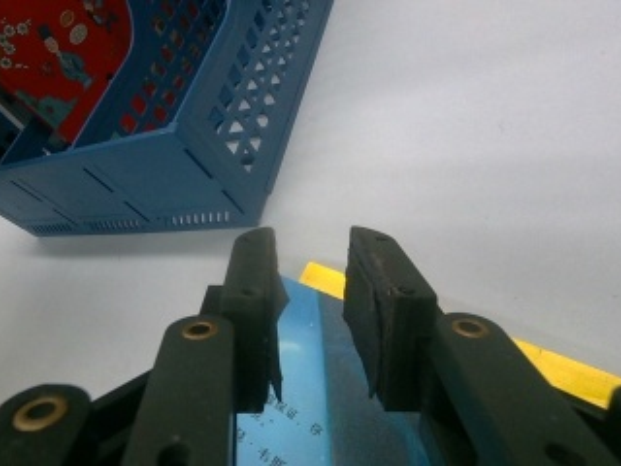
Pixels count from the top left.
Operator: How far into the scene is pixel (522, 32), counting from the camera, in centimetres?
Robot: 26.8 centimetres.
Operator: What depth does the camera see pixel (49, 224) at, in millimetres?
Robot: 336 millimetres.
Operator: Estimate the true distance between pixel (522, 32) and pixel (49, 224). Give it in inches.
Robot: 14.7 inches.
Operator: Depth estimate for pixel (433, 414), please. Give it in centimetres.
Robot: 7.2 centimetres.
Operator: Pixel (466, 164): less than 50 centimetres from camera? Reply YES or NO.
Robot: YES.
